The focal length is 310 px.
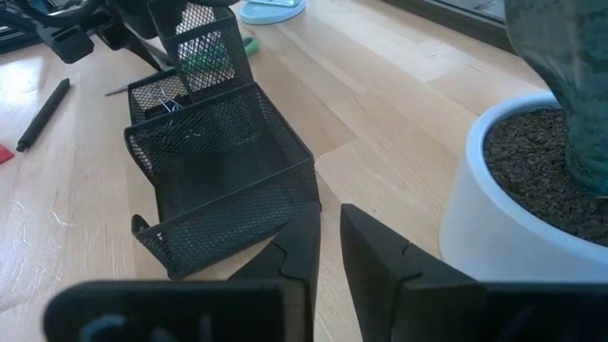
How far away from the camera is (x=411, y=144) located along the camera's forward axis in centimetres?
24.6

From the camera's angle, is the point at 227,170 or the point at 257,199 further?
the point at 227,170

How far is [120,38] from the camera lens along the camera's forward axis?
0.327 metres

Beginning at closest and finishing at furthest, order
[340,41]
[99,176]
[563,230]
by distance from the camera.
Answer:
[563,230], [99,176], [340,41]

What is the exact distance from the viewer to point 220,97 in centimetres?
24.0

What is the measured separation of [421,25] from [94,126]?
404mm

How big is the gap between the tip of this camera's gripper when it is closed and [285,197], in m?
0.092

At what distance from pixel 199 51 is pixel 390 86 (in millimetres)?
180

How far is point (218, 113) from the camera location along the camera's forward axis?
246 mm

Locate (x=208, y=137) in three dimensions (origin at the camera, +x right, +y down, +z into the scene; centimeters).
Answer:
(-7.7, -2.8, 25.3)

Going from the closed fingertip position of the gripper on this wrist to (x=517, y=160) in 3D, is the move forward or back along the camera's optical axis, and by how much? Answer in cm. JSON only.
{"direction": "forward", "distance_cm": 2.1}

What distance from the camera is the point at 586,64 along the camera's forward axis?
8.4cm

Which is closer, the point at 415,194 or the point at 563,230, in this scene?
the point at 563,230

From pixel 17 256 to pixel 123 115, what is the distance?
17.1 cm

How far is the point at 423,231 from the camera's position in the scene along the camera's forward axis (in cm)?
19.2

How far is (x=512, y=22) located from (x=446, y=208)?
10.5 cm

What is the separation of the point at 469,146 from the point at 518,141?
0.075 ft

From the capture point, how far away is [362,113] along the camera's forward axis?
0.927 ft

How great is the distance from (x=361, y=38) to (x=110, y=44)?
0.937ft

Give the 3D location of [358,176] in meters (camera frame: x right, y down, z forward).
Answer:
(0.041, 0.003, 0.231)

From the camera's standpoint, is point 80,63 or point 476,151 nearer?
point 476,151

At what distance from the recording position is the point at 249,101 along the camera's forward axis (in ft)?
0.826

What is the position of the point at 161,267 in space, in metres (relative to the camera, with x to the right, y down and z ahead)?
(-0.092, 0.062, 0.200)

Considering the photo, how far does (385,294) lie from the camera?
69mm

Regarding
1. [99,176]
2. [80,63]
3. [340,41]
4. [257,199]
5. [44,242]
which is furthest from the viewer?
[80,63]

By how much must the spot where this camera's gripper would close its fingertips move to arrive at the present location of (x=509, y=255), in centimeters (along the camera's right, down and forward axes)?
(7.2, 1.5, 1.4)

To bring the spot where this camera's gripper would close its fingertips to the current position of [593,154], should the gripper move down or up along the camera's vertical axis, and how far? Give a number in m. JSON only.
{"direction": "up", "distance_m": 0.024}
